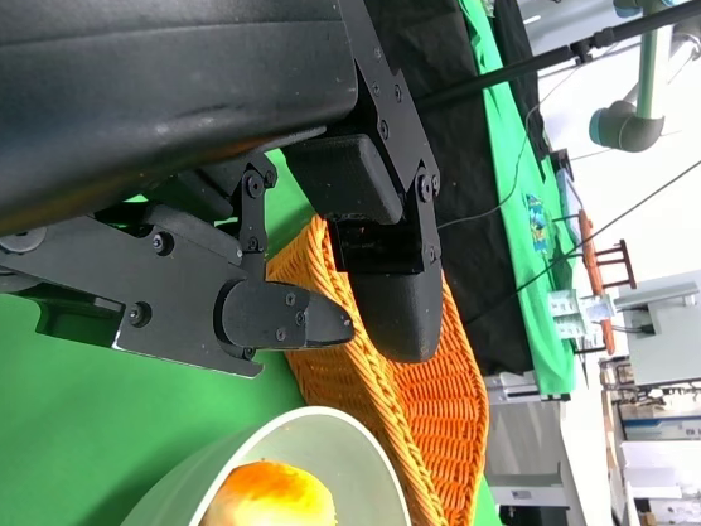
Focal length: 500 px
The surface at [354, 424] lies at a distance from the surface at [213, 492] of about 101 mm.
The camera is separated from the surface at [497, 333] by 1060 mm.
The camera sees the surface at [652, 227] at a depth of 1971 mm.
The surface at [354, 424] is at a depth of 275 mm.
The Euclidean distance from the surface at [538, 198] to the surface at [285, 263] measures 866 mm.
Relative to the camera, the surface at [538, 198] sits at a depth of 1068 mm.
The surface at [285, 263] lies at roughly 347 mm from the camera.
